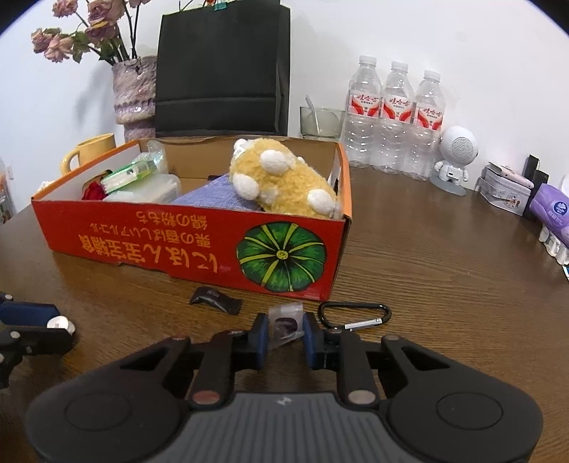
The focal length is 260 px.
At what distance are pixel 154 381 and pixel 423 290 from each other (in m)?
0.220

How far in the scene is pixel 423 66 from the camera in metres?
0.371

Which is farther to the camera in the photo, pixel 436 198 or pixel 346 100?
pixel 346 100

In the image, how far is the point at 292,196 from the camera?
21.5 cm

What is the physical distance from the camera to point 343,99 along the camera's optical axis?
0.463 m

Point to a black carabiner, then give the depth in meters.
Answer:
(356, 313), 0.190 meters

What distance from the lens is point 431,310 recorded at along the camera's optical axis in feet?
0.632

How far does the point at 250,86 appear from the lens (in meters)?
0.381

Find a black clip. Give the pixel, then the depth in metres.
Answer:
[215, 299], 0.187 metres

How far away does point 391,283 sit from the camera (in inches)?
8.60

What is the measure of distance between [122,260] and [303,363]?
179 millimetres

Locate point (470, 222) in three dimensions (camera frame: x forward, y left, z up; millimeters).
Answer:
(336, -287, 52)

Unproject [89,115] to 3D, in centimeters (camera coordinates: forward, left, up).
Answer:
(57.6, 62.3, 44.7)

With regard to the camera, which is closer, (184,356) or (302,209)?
(184,356)

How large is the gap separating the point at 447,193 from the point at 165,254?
480mm

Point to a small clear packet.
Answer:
(286, 322)

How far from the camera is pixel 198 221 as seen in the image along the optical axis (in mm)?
167

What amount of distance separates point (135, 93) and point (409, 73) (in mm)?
560

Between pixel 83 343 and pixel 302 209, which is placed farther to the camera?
pixel 302 209

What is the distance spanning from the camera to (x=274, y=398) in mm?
56
